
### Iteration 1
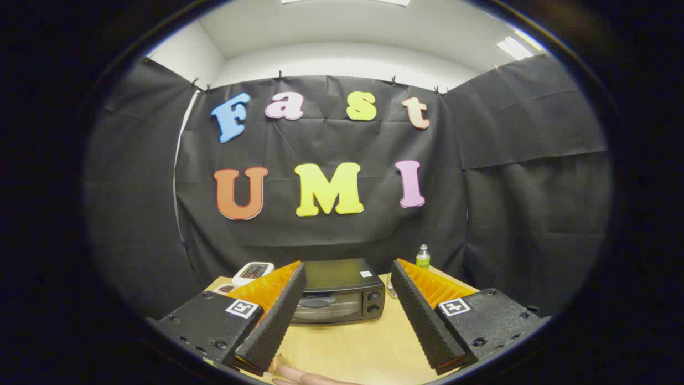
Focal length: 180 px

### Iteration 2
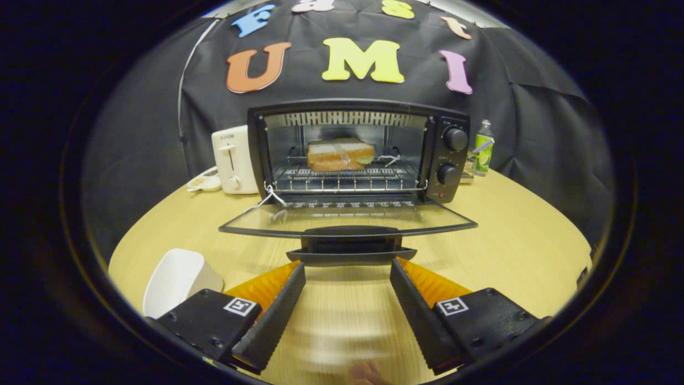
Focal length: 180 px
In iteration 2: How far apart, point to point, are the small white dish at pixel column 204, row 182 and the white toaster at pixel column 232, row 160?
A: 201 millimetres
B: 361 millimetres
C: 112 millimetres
A
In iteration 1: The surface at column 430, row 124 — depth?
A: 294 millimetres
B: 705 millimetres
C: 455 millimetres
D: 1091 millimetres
D
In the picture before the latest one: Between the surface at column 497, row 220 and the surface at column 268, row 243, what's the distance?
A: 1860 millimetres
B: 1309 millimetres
B
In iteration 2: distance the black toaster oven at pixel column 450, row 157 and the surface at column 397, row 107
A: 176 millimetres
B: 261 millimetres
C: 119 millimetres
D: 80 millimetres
C
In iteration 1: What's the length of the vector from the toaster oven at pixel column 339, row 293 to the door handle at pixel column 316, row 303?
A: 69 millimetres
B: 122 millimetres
A
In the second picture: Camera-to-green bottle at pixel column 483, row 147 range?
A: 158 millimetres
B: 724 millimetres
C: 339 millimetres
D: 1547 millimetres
C
